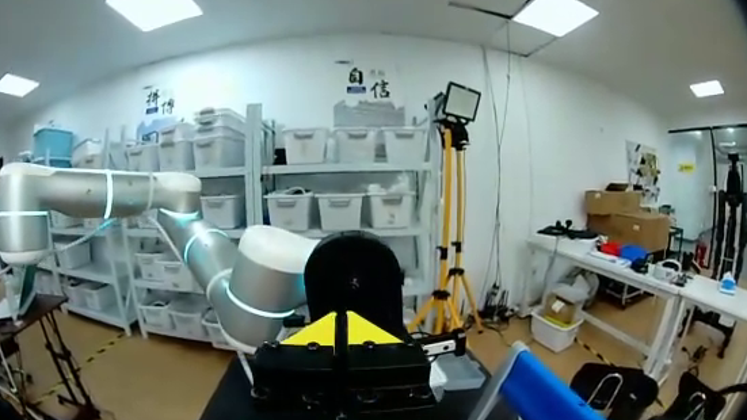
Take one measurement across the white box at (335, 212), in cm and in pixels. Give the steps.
Actual size ≈ 24.6 cm
Edges: (320, 212), (361, 212)
Size in pixels = 361 - 320 = 41 px
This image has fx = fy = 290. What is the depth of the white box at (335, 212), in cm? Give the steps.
Depth = focal length * actual size / size in pixels = 290 * 24.6 / 41 = 174.0 cm
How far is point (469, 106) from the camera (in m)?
1.547
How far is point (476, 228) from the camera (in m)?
2.360
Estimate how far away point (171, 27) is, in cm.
170.6
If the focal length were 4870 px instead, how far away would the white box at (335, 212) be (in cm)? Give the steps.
Depth = focal length * actual size / size in pixels = 4870 * 24.6 / 41 = 2922.0 cm
